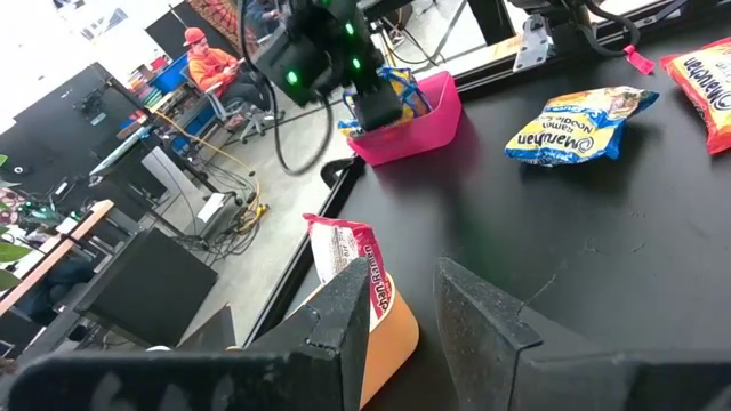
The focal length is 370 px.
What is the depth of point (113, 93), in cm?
285.1
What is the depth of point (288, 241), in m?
2.50
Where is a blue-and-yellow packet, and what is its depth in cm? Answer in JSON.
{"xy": [572, 135], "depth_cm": 38.9}
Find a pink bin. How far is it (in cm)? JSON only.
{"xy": [386, 144], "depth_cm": 61.1}
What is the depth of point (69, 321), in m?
2.11
